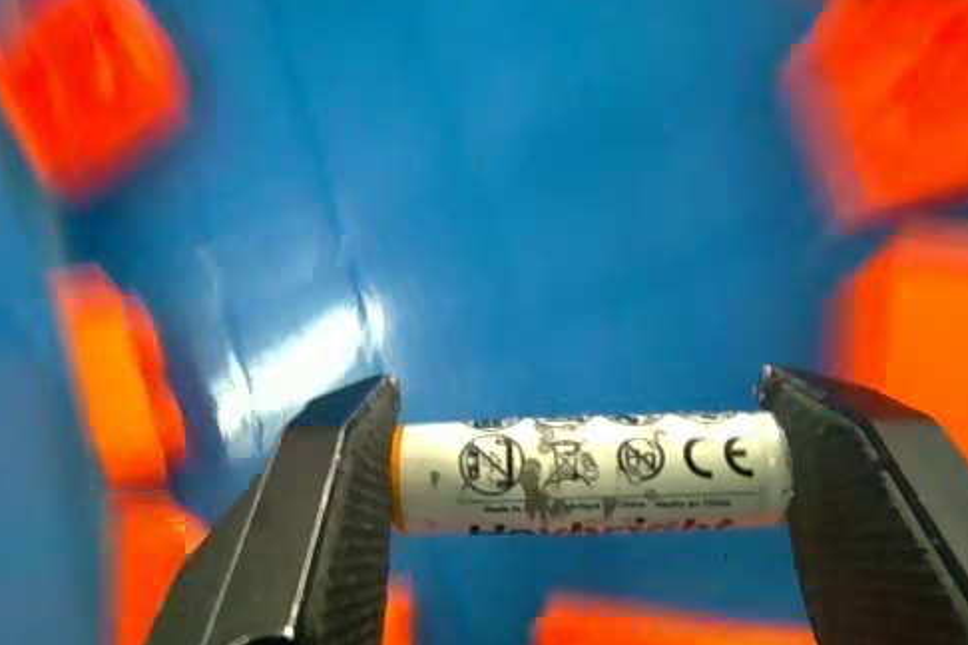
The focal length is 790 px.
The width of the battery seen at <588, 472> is 1.4 cm.
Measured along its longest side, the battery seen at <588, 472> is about 4.7 cm.
